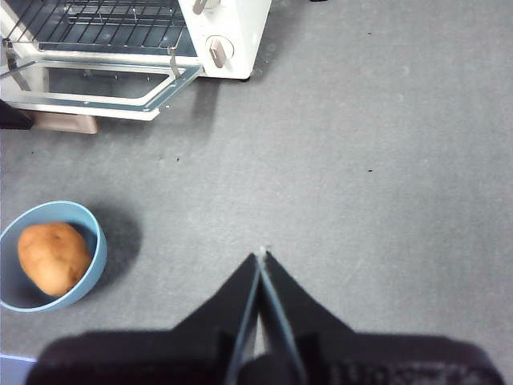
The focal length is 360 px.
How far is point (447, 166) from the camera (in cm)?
43.3
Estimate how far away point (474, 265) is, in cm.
37.7
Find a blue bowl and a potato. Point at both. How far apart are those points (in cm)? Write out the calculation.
Blue bowl: at (22, 296), depth ≈ 38.0 cm
Potato: at (54, 257), depth ≈ 36.9 cm
Gap in the image plane ≈ 6.0 cm
Depth gap = 38.0 − 36.9 = 1.1 cm
Straight-line distance = √(gap in the image plane² + depth gap²) = √(6.0² + 1.1²) = 6.1 cm
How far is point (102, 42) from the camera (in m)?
0.524
